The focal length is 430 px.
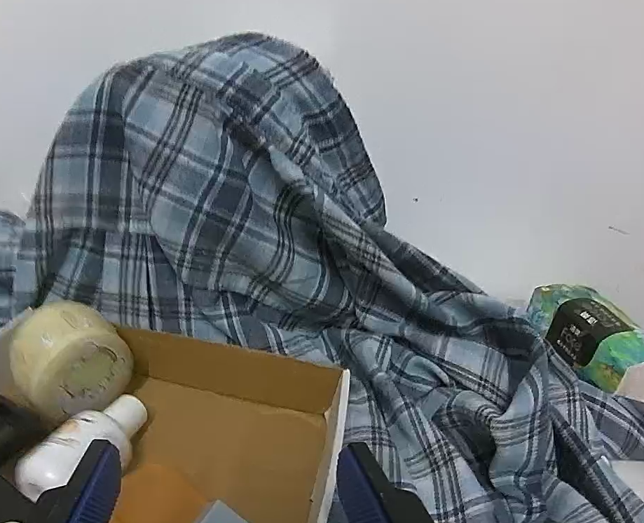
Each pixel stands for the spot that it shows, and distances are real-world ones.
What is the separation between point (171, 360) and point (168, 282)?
0.067 metres

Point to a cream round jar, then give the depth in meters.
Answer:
[73,360], 0.199 meters

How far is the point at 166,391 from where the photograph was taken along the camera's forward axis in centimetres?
26.2

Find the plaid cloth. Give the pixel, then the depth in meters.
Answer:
(227, 185), 0.273 meters

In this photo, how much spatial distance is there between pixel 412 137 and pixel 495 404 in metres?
0.264

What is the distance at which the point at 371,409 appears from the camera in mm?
263

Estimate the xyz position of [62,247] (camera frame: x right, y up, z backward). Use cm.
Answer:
(-19.1, 1.7, -28.0)

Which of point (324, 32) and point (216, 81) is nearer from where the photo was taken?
point (216, 81)

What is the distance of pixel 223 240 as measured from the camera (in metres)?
0.283

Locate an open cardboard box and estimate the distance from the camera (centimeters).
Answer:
(227,360), 25.7 centimeters

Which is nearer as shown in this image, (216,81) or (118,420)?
(118,420)

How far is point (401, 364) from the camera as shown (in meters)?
0.279

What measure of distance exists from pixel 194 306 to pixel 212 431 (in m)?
0.104

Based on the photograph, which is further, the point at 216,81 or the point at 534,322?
the point at 534,322

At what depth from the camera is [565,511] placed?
18.0 centimetres

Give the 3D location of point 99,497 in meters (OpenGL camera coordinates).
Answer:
(-0.050, -0.054, -0.079)

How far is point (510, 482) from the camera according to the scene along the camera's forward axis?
0.213 m

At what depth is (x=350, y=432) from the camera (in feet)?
0.809

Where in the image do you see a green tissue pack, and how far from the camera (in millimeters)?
(591, 336), 316 millimeters

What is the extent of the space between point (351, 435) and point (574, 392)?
0.159 metres

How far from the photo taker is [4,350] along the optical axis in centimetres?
23.8

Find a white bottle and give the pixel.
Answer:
(80, 448)
